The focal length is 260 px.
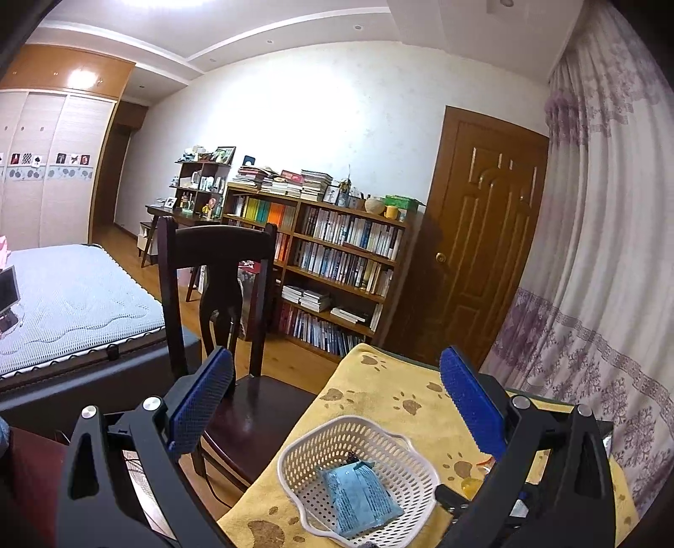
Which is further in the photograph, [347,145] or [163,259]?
[347,145]

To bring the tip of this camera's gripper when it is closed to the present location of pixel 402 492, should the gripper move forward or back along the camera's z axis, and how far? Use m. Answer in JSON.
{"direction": "forward", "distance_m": 0.109}

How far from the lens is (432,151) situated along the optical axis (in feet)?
5.520

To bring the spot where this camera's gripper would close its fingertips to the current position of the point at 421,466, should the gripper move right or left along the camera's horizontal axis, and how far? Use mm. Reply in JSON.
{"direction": "right", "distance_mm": 109}

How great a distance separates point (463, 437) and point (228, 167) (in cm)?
291.2

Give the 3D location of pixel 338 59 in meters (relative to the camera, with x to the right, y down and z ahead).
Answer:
(0.034, -2.109, 1.872)

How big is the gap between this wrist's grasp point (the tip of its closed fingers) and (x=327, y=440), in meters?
0.223

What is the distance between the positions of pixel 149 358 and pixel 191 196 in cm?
225.7

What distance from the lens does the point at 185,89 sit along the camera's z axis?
9.308 ft

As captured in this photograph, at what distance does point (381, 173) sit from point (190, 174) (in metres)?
2.257

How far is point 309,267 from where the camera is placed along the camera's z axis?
1976 millimetres

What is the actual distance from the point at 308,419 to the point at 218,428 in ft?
1.378

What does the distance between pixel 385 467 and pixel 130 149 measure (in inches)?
243.54

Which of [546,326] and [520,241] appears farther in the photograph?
[520,241]

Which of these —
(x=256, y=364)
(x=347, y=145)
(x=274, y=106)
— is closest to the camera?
(x=256, y=364)

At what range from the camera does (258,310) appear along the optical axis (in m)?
0.843

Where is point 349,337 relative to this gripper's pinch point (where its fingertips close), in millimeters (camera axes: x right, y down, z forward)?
(111, 422, 1775)

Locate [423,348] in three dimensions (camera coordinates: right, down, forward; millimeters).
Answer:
(684, 557, 1874)

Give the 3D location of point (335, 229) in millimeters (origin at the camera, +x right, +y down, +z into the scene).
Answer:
(7, -341, 1863)

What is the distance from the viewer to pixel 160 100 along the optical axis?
3166mm

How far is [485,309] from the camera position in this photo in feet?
5.423

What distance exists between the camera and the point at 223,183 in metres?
2.434

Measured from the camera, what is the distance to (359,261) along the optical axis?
1821mm

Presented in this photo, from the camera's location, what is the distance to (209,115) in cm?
258.8

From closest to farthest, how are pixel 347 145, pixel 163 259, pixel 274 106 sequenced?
pixel 163 259 < pixel 347 145 < pixel 274 106

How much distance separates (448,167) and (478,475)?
6.081 ft

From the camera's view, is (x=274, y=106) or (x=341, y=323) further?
(x=274, y=106)
